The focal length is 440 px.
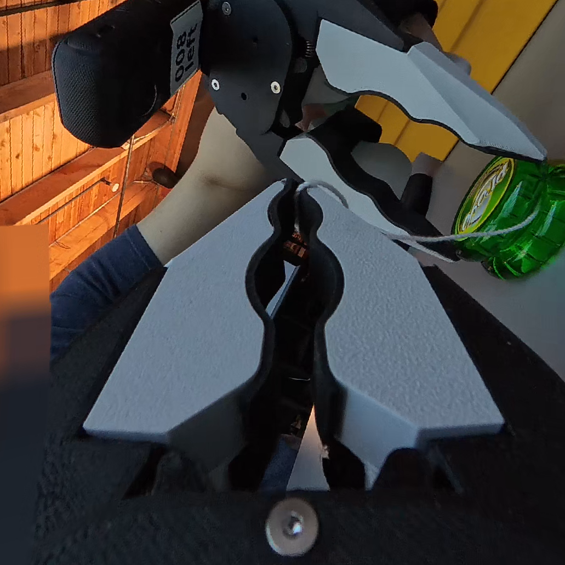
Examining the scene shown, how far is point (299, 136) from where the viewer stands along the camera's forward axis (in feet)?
0.696

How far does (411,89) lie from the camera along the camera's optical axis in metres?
0.161

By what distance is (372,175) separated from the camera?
0.218 meters

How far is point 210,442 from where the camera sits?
0.073 meters

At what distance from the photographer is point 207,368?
7.7 cm

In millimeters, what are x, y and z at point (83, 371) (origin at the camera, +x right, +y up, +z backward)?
(-32, -13, -77)

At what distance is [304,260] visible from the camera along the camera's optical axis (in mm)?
1021

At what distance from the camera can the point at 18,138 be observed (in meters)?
3.915

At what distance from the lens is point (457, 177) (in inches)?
13.82

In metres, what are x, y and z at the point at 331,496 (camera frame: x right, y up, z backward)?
(0.006, -0.025, -0.058)

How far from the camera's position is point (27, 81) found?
352.5 cm

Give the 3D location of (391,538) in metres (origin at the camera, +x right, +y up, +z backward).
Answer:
(0.012, -0.028, -0.054)
